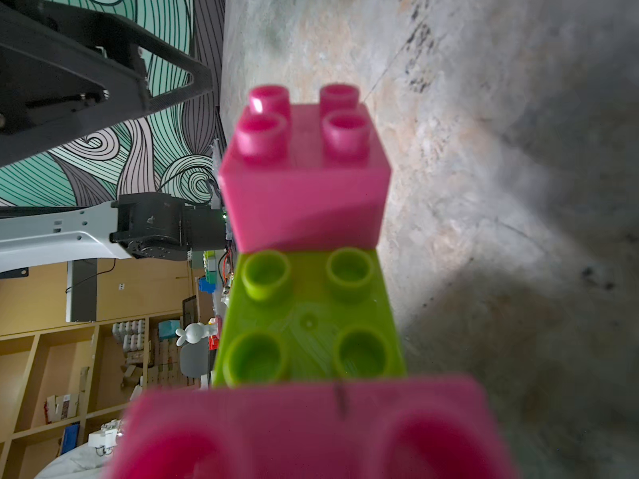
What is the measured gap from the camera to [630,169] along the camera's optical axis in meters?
0.056

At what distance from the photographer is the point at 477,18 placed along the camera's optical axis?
82mm

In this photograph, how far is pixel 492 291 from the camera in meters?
0.081

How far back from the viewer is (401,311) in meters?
0.113

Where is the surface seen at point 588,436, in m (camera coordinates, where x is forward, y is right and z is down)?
(0.064, 0.062, 0.042)

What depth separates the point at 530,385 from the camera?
0.074m

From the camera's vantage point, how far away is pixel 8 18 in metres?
0.106

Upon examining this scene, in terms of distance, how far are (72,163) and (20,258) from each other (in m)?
0.363

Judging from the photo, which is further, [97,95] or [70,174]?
[70,174]

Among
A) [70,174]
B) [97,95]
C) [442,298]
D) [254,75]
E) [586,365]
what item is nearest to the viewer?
[586,365]

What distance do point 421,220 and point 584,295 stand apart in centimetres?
4.9

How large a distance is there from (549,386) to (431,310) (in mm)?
36

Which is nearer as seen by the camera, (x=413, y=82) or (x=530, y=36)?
(x=530, y=36)

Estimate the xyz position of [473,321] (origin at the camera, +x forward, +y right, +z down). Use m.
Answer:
(0.087, 0.048, 0.024)

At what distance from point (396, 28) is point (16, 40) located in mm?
161

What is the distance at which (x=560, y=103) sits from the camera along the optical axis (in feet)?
0.215

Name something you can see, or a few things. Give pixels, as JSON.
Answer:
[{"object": "pink brick", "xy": [304, 173]}, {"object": "lime brick", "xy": [308, 319]}]

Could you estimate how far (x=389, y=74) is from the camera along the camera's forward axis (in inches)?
4.47
